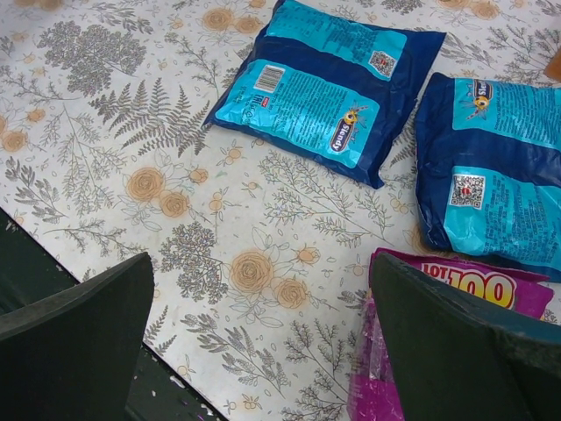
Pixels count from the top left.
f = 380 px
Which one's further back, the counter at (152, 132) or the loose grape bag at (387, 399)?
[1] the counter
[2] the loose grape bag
[1] the counter
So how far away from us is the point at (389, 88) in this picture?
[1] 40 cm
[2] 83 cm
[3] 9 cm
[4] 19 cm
[1] 40 cm
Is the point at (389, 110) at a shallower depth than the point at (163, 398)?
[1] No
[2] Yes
[1] No
